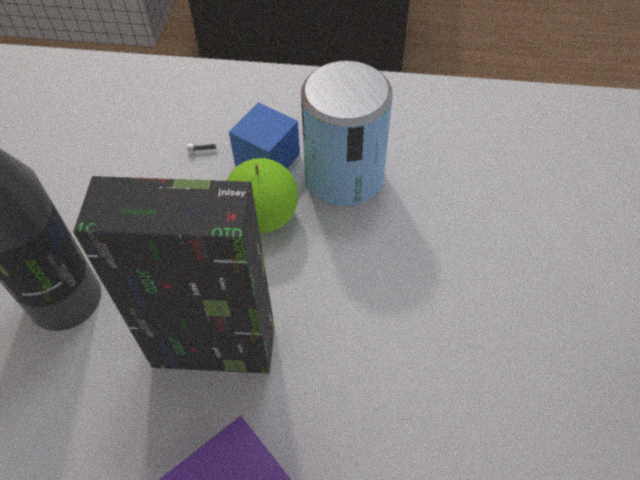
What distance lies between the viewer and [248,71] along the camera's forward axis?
685 mm

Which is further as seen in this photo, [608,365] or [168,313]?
[608,365]

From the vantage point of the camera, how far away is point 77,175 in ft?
1.984

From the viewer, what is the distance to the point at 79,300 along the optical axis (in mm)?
497

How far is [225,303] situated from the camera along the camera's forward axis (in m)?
0.398

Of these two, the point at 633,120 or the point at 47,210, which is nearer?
the point at 47,210

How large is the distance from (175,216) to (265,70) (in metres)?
0.380

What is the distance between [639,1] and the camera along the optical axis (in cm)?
180.6

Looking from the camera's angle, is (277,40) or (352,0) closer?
(352,0)

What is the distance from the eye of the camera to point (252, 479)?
39.9 centimetres

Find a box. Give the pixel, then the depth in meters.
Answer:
[182,269], 0.367 meters

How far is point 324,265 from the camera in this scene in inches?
21.40

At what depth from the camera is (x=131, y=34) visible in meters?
1.696

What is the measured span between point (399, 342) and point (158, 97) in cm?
36.4

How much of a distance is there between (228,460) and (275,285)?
16.5cm

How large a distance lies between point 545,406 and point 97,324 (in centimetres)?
35.4

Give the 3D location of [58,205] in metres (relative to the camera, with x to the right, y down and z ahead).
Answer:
(-0.240, -0.032, 0.585)

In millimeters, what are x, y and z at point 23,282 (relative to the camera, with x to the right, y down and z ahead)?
(-209, 30, 449)
